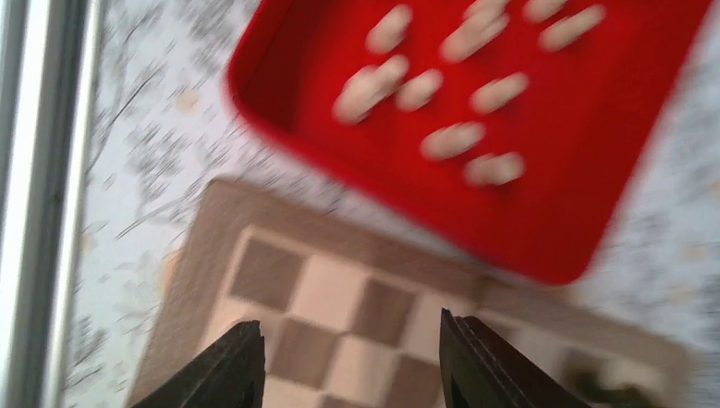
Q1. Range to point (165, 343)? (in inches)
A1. 7.2 inches

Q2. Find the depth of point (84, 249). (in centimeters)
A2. 19.9 centimeters

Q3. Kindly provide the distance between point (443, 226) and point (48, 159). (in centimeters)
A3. 20.0 centimeters

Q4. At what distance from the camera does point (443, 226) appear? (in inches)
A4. 7.3 inches

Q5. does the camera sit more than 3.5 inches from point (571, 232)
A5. yes

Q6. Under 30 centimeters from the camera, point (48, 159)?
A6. yes

